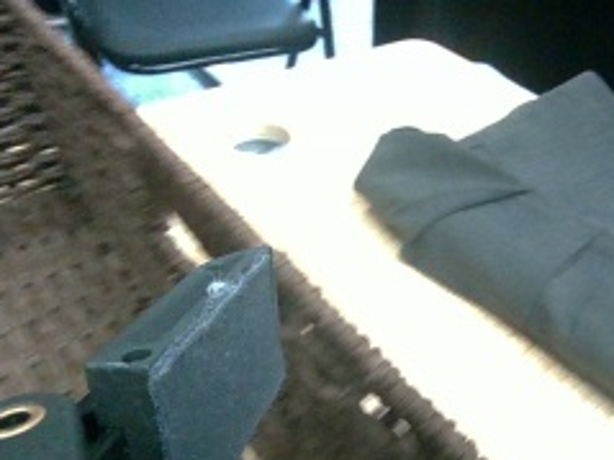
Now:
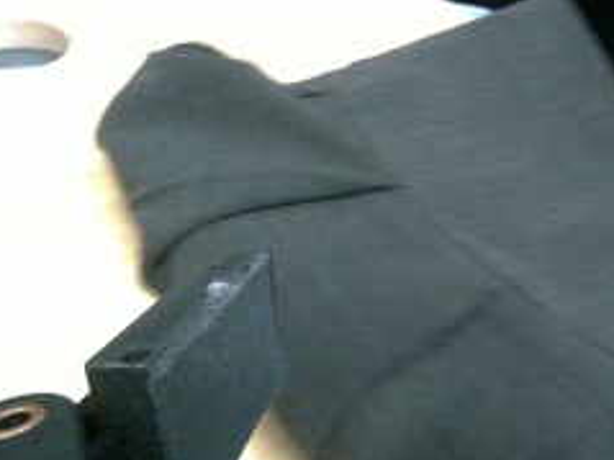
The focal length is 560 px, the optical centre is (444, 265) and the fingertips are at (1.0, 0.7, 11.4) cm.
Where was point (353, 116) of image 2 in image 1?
[497, 156]
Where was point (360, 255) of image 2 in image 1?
[522, 225]
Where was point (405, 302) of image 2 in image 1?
[552, 243]
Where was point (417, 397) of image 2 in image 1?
[571, 284]
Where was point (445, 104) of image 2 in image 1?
[542, 144]
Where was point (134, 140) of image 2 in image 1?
[386, 181]
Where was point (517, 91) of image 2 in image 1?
[578, 133]
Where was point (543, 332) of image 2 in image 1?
out of view
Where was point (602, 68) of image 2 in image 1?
out of view
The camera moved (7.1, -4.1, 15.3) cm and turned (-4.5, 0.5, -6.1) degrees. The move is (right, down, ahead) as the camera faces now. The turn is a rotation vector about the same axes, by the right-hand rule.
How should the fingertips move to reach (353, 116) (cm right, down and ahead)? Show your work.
In image 1: (497, 156)
Lens distortion: small
With the camera's turn undone = (497, 156) rotated by (4.5, -0.5, 6.1) degrees = (507, 116)
Shift in x = 507 - 353 = 154 px
Pixels from centre = 507 - 444 = 63 px
Depth = (focal length * move right - pixels from centre * move ahead) / shift = (560 * 7.1 - 63 * 15.3) / 154 = (3976 - 963.9) / 154 = 3012.1 / 154 = 19.6 cm
Right of the camera = (x - centre x) * depth / focal length = (353 - 444) * 19.6 / 560 = -3.2 cm
Down from the camera = (y - centre y) * depth / focal length = (116 - 265) * 19.6 / 560 = -5.2 cm
Offset = (right, down, depth) - fingertips = (-3.2, -5.2, 19.6) - (1.0, 0.7, 11.4) = (-4.2, -5.9, 8.2) cm
Between the fingers? no
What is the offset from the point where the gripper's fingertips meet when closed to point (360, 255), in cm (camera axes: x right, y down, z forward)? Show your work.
In image 1: (522, 225)
Lens distortion: small
With the camera's turn undone = (522, 225) rotated by (4.5, -0.5, 6.1) degrees = (524, 189)
Shift in x = 524 - 360 = 164 px
Pixels from centre = 524 - 444 = 80 px
Depth = (focal length * move right - pixels from centre * move ahead) / shift = (560 * 7.1 - 80 * 15.3) / 164 = (3976 - 1224) / 164 = 2752 / 164 = 16.8 cm
Right of the camera = (x - centre x) * depth / focal length = (360 - 444) * 16.8 / 560 = -2.5 cm
Down from the camera = (y - centre y) * depth / focal length = (255 - 265) * 16.8 / 560 = -0.3 cm
Offset = (right, down, depth) - fingertips = (-2.5, -0.3, 16.8) - (1.0, 0.7, 11.4) = (-3.5, -1.0, 5.4) cm
Between the fingers? no
